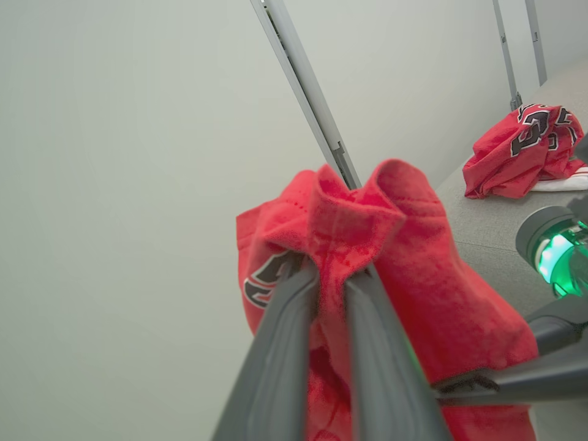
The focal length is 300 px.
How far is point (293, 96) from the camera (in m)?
0.714
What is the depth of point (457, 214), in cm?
56.2
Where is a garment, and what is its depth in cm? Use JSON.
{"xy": [523, 152], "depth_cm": 45.3}
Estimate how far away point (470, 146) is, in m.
1.250
